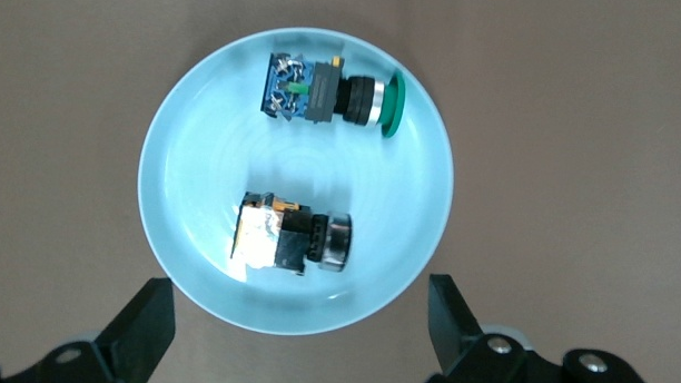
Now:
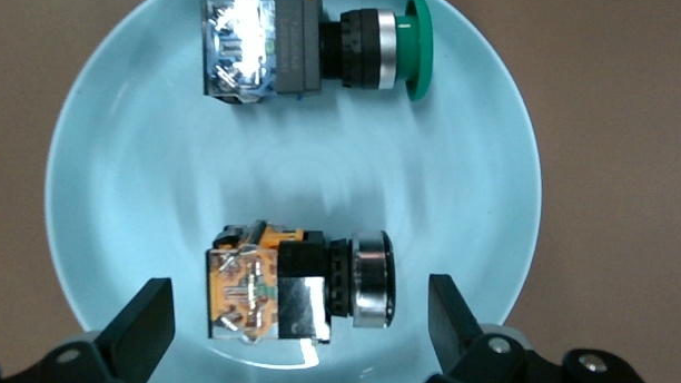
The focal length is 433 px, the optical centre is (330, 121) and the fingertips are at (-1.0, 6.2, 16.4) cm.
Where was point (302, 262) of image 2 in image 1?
[297, 223]
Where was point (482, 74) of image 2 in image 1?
[429, 128]
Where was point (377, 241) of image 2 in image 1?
[344, 219]
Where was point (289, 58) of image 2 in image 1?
[317, 99]
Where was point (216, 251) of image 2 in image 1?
[245, 206]
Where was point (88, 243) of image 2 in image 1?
[157, 187]
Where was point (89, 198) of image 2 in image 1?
[163, 157]
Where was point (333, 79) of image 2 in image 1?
[338, 114]
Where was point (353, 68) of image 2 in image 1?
[353, 112]
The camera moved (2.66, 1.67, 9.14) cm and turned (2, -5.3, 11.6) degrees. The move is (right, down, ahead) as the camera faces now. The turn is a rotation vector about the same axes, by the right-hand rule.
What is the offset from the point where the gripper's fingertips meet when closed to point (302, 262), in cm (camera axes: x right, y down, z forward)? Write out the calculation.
Match in image 1: (297, 223)
Lens distortion: small
Without the rotation = (297, 223) rotated by (-2, 5.3, -11.6) degrees = (360, 239)
Disparity in x = 360 - 302 = 58 px
Pixels from centre = 360 - 330 = 30 px
Depth = (focal length * move right - pixels from centre * move ahead) / disparity = (433 * 2.66 - 30 * 9.14) / 58 = (1151.78 - 274.2) / 58 = 877.58 / 58 = 15.1 cm
Right of the camera = (x - centre x) * depth / focal length = (302 - 330) * 15.1 / 433 = -1.0 cm
Down from the camera = (y - centre y) * depth / focal length = (262 - 121) * 15.1 / 433 = 4.9 cm
From the fingertips = (right, down, depth) - fingertips = (-1.0, 4.9, 15.1) - (-1.0, 6.2, 16.4) = (0.0, -1.3, -1.3) cm
Would the fingertips close on that exact spot? maybe
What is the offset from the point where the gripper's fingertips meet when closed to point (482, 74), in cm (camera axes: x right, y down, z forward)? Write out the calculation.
Match in image 1: (429, 128)
Lens distortion: small
Without the rotation = (429, 128) rotated by (-2, 5.3, -11.6) degrees = (473, 119)
Disparity in y = 119 - 74 = 45 px
Pixels from centre = 119 - 121 = -2 px
Depth = (focal length * move down - pixels from centre * move ahead) / disparity = (433 * 1.67 - (-2) * 9.14) / 45 = (723.11 - (-18.28)) / 45 = 741.39 / 45 = 16.5 cm
Right of the camera = (x - centre x) * depth / focal length = (482 - 330) * 16.5 / 433 = 5.8 cm
Down from the camera = (y - centre y) * depth / focal length = (74 - 121) * 16.5 / 433 = -1.8 cm
From the fingertips = (right, down, depth) - fingertips = (5.8, -1.8, 16.5) - (-1.0, 6.2, 16.4) = (6.8, -8.0, 0.1) cm
Would the fingertips close on that exact spot? no
